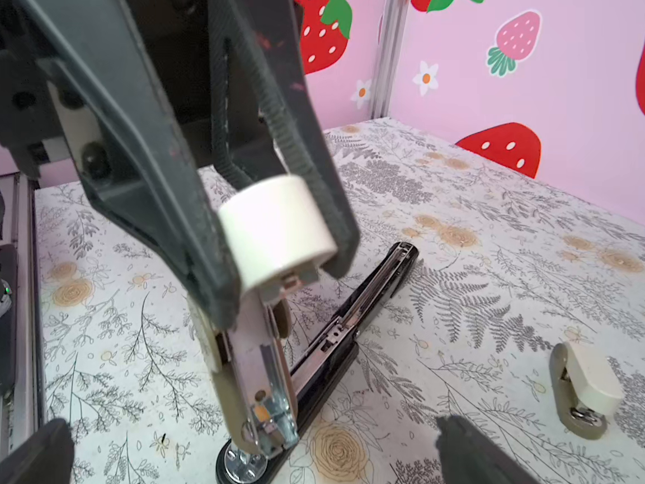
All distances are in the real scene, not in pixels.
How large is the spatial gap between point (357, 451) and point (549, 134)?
1.938ft

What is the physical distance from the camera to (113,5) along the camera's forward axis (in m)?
0.07

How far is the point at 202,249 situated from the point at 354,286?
1.167ft

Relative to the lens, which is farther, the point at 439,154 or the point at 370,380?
the point at 439,154

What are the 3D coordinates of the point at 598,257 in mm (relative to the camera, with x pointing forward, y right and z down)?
(504, 313, 14)

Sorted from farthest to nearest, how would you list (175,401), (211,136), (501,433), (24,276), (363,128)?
1. (363,128)
2. (24,276)
3. (501,433)
4. (175,401)
5. (211,136)

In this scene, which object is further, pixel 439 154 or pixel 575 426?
pixel 439 154

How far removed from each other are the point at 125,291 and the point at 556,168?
66.4 centimetres

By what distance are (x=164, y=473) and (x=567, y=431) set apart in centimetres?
29.0

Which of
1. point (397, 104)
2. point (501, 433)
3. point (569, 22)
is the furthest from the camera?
point (397, 104)

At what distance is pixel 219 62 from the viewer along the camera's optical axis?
4.09 inches

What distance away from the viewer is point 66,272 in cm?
37.3

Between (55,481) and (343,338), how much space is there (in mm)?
249

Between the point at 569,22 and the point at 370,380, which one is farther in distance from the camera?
the point at 569,22

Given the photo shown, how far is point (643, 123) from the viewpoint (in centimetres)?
57.6

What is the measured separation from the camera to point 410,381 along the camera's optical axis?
0.33 meters

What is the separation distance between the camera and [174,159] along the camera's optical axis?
0.218 feet

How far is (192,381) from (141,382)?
0.04m

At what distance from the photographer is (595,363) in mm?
323

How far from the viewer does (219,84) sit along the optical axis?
0.358 feet

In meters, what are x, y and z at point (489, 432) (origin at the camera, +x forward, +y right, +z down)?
(0.305, 0.117, 0.128)

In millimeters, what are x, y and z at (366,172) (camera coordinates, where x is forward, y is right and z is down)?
(637, 66, -109)

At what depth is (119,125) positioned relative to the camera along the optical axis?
68 mm
